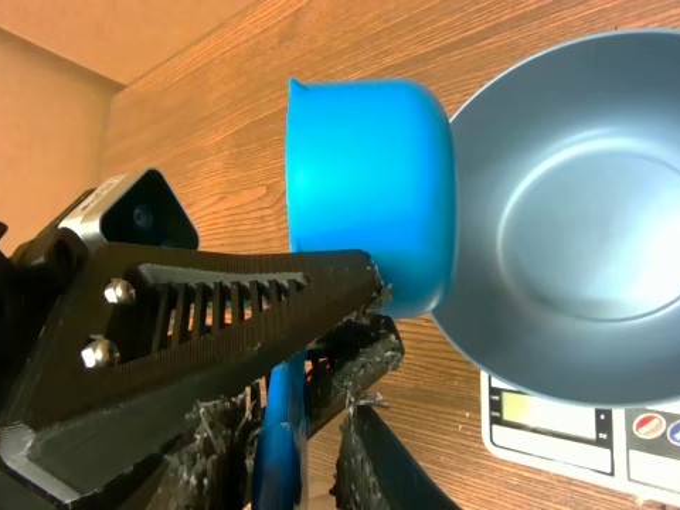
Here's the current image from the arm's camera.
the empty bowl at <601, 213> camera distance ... 27 cm
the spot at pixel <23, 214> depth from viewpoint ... 71 cm
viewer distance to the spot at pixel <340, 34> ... 47 cm
